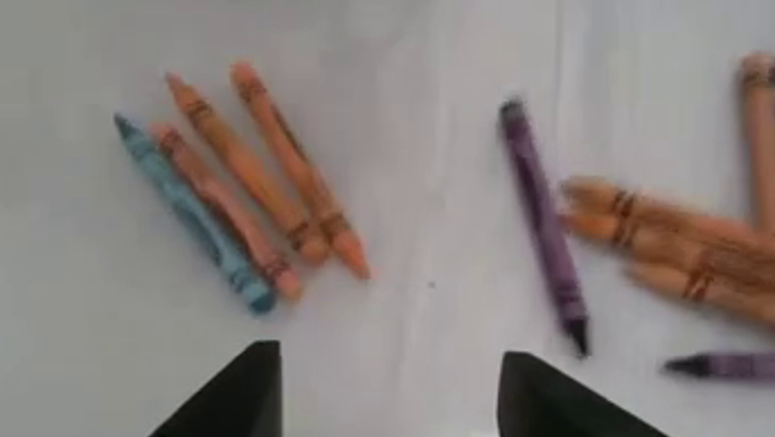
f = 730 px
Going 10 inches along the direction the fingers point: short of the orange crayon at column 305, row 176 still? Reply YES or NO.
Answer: NO
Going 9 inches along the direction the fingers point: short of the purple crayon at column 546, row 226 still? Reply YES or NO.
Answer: NO
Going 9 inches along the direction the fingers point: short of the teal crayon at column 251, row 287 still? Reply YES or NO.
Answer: NO
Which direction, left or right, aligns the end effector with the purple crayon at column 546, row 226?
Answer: right
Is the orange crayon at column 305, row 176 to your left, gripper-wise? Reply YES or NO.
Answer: YES
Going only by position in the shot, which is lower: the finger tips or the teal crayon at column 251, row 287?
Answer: The finger tips are lower in the shot.
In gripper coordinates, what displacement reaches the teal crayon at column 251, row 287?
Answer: You'd move 34 millimeters left, 37 millimeters down and 123 millimeters forward.
